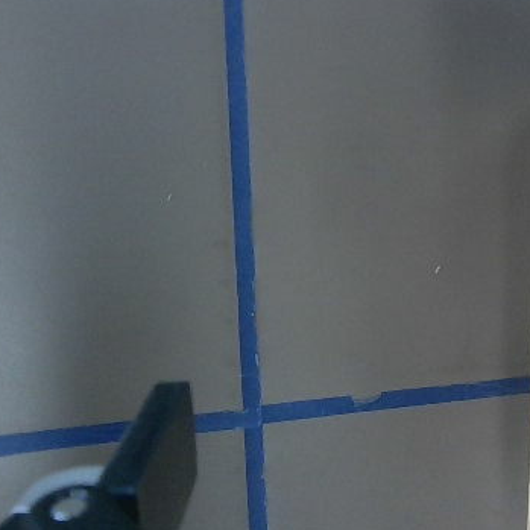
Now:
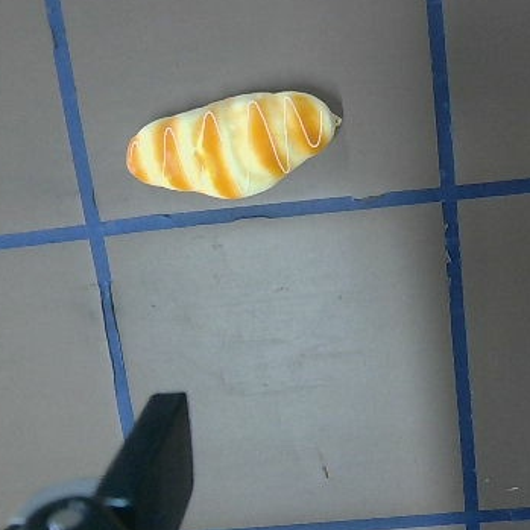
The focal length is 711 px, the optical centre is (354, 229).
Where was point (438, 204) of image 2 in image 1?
out of view
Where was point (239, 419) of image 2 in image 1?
out of view
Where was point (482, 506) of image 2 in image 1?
out of view
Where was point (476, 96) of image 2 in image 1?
out of view
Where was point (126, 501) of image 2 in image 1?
on the gripper
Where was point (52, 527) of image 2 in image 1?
on the gripper
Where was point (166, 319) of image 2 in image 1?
out of view
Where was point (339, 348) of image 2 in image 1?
out of view
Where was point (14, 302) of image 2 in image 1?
out of view
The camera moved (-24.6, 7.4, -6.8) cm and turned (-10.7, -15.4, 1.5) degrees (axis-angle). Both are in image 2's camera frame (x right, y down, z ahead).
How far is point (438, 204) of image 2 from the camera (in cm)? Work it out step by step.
Same point in image 1: out of view, so can't triangulate
Depth ~ 46.5 cm
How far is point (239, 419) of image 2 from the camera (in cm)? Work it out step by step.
Same point in image 1: out of view, so can't triangulate
Depth ~ 50.4 cm
